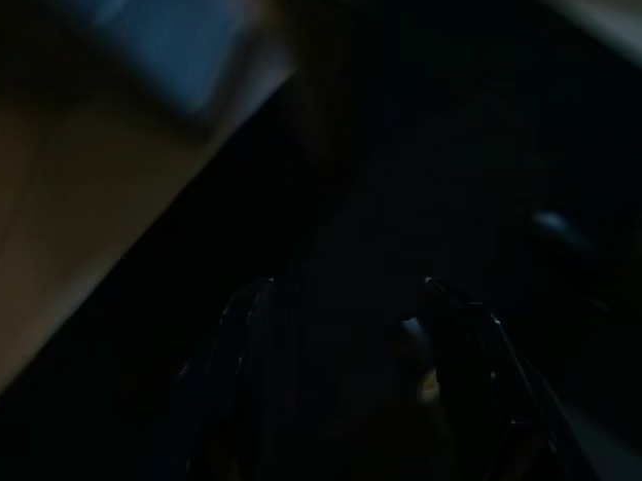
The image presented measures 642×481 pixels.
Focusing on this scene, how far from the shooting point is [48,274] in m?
0.822

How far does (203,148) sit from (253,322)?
0.761 meters

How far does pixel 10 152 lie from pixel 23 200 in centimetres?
11.2

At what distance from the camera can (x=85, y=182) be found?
826 millimetres

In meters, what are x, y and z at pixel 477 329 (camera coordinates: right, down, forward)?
(0.032, 0.018, 0.085)

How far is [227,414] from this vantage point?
0.066 metres

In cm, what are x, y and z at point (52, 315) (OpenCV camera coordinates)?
(-53.8, 15.0, 81.2)

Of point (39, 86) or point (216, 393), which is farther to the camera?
point (39, 86)

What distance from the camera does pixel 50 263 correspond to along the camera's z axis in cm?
82.3

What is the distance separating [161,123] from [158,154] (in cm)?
6.1

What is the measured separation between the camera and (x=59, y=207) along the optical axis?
32.68 inches

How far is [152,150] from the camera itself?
0.815 m

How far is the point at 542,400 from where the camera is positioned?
0.068 meters

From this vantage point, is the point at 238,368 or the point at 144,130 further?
the point at 144,130

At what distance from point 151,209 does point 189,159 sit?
123mm

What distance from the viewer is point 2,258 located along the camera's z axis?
2.756ft

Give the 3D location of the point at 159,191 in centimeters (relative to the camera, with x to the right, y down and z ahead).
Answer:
(-31.6, -9.6, 80.5)

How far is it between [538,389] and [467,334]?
0.017 m

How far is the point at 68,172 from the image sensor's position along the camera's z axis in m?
0.834

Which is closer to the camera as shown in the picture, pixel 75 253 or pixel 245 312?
pixel 245 312

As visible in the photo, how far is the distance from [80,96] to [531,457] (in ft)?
3.257
